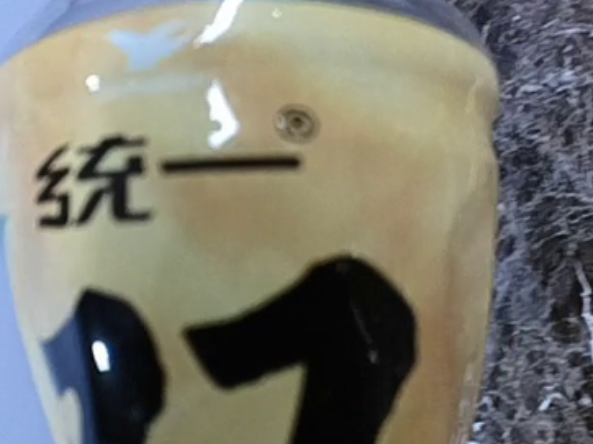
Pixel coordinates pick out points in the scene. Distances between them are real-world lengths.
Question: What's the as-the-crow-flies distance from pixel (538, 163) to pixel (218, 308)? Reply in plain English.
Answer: My estimate is 364 millimeters.

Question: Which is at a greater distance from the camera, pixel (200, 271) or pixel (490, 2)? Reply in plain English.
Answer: Probably pixel (490, 2).

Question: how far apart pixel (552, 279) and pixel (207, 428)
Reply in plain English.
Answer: 331 millimeters

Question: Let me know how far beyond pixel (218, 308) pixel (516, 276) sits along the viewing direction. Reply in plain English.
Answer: I'd say 302 millimeters.

